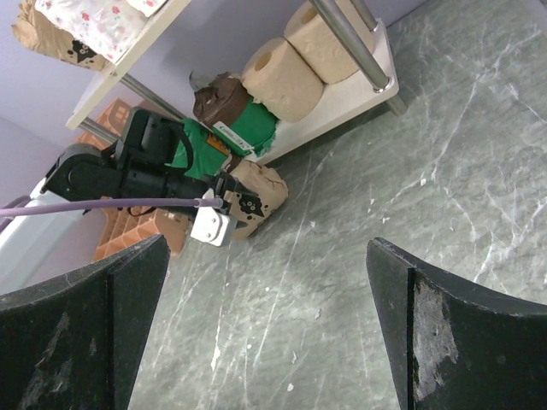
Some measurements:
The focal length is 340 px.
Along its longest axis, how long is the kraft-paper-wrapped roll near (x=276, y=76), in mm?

146 mm

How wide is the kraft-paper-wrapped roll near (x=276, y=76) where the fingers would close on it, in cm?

10.0 cm

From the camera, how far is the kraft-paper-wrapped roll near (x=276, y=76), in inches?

21.9 in

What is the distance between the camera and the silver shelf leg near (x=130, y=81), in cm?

73.0 cm

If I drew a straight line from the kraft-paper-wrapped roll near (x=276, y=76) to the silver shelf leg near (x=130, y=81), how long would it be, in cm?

37.0 cm

